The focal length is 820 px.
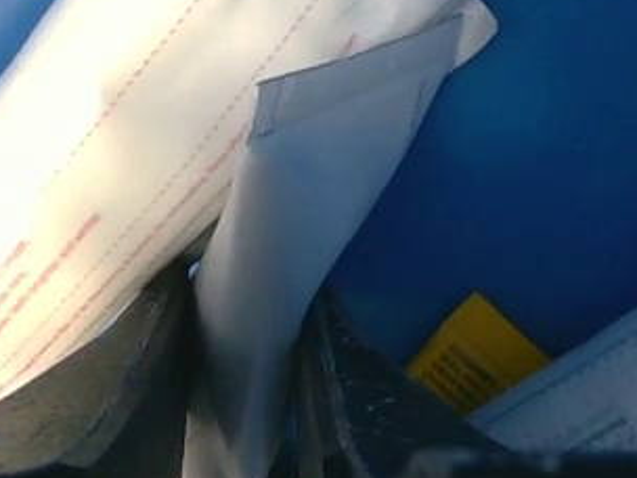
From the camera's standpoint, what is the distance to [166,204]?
144 mm

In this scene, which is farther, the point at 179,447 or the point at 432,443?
the point at 179,447

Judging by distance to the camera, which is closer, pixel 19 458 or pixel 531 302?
pixel 19 458

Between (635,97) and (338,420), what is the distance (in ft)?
0.254

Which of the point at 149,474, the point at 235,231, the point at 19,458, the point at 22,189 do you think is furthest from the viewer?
the point at 22,189

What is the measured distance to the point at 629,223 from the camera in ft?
0.458

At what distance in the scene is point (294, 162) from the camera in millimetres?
119

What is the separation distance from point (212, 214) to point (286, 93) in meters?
0.038

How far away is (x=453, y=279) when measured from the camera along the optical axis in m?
0.152

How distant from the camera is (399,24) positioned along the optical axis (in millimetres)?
127

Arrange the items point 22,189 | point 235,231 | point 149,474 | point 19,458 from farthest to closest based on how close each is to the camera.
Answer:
point 22,189, point 235,231, point 149,474, point 19,458

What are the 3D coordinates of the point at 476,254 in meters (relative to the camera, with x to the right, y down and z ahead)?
(0.028, 0.003, 0.149)

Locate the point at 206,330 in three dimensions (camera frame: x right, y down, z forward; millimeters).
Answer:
(-18, 15, 133)

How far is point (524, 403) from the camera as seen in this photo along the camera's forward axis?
0.442 feet

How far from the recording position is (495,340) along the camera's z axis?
150 mm

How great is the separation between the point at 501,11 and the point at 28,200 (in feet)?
0.287

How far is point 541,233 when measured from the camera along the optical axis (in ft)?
0.473

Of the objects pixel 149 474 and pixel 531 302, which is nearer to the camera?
pixel 149 474

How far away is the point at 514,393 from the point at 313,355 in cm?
4.0

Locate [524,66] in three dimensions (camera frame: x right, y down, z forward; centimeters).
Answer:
(3.3, -2.8, 13.2)

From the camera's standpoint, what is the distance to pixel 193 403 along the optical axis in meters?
0.139

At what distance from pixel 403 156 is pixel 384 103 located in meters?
0.013

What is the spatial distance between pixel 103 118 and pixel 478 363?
7.9 cm
